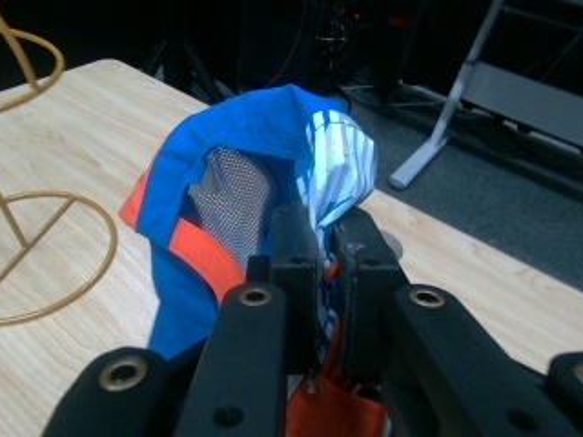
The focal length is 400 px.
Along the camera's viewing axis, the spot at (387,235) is 0.44 meters out.
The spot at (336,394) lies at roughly 0.08 meters from the camera.
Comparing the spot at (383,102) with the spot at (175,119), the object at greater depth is the spot at (383,102).
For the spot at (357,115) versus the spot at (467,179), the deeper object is the spot at (357,115).
